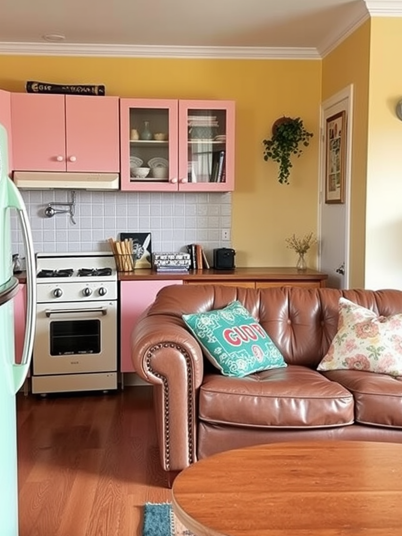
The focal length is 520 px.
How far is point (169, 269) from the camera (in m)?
3.90
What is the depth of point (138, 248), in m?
4.17
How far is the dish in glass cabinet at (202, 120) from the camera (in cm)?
396.3
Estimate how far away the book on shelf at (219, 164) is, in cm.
395.7
